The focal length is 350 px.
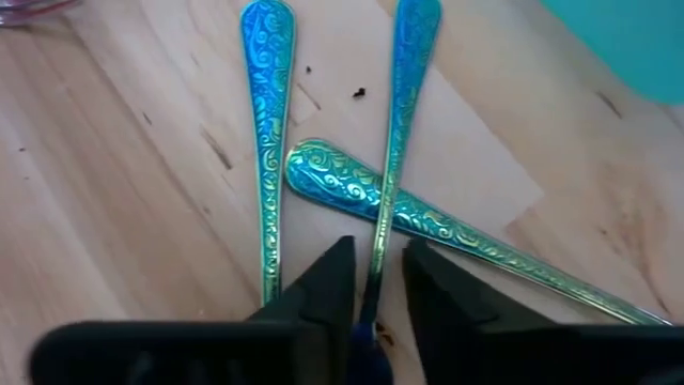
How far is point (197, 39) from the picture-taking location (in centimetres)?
10.2

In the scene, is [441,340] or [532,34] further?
[532,34]

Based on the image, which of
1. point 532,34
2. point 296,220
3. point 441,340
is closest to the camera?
point 441,340

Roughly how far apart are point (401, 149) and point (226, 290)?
0.06 m

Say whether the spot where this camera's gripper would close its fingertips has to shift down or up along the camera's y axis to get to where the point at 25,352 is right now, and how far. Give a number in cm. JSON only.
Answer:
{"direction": "down", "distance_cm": 2.0}

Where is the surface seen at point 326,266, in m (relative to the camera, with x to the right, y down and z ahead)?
(-0.004, 0.017, 0.083)

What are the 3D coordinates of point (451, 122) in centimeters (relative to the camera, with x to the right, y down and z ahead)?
(3.3, -2.2, 10.8)

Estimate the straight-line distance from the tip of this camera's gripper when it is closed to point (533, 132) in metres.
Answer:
0.06

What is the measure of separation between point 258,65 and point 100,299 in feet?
0.25

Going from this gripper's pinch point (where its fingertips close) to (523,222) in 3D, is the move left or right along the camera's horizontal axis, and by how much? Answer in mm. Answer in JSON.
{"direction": "right", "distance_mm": 44}

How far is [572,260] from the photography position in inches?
4.15

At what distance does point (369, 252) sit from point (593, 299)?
68mm

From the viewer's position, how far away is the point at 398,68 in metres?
0.11

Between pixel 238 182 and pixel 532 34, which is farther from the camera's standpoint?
pixel 532 34

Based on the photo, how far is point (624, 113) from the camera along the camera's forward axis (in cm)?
11.7

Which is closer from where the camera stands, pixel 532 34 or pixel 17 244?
pixel 17 244

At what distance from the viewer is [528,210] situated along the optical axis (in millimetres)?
107

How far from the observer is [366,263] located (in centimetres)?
9.6

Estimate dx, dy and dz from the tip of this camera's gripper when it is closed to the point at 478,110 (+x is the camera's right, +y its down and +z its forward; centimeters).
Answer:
(3.2, -4.5, 0.1)

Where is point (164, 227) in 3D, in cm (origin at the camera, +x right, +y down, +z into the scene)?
(-4.6, 0.9, 8.9)

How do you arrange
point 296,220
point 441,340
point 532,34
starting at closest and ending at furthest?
point 441,340, point 296,220, point 532,34

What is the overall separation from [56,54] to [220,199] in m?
0.06

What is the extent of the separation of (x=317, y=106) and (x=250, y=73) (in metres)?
0.02

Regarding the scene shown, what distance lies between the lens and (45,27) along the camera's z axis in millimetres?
97

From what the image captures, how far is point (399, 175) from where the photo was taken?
101 mm

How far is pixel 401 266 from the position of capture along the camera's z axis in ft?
0.32

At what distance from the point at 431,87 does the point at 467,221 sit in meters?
0.04
